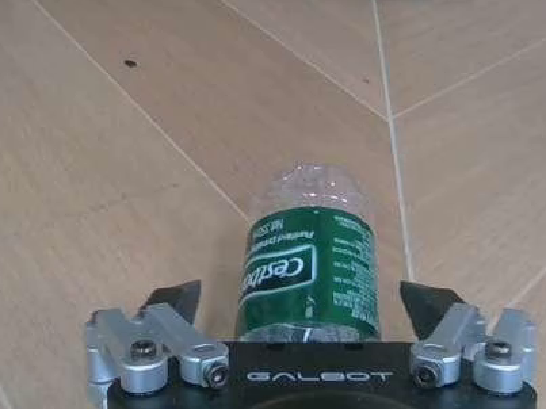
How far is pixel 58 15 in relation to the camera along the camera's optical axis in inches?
15.84

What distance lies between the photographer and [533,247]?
0.984ft

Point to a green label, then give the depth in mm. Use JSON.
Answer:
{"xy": [308, 268], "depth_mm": 211}

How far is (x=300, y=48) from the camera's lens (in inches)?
16.54

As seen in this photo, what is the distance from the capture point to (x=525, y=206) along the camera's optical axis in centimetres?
32.4

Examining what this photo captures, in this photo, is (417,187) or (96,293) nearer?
(96,293)

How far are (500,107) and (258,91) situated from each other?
0.187 metres

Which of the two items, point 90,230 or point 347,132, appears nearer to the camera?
point 90,230

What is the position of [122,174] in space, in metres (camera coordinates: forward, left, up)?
(0.299, 0.085, 0.018)

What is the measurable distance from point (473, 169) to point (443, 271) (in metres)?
0.094

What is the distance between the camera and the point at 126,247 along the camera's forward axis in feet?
0.871

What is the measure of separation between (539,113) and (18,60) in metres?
0.384

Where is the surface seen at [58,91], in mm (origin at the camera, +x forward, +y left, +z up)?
(340, 139, 74)

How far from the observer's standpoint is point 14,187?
11.05 inches

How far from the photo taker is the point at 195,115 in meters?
0.343

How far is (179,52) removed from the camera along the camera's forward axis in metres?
0.393

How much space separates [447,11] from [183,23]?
10.38 inches

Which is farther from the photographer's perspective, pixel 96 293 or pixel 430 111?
pixel 430 111
